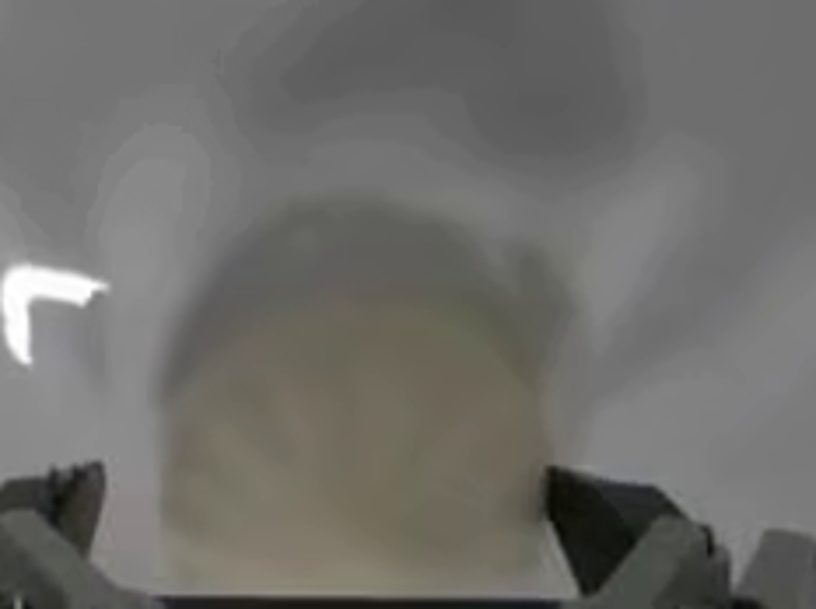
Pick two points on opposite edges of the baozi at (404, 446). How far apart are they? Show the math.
Real size: about 8.3 cm
Edges: (166, 446), (548, 446)
Size in pixels = 548 - 166 = 382 px
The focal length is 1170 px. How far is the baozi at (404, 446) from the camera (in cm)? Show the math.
Depth = focal length * real size / size in pixels = 1170 * 8.3 / 382 = 25.4 cm
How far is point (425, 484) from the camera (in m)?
0.262
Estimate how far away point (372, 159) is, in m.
0.243
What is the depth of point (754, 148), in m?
0.240
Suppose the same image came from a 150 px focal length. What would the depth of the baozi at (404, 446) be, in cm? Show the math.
Depth = focal length * real size / size in pixels = 150 * 8.3 / 382 = 3.3 cm
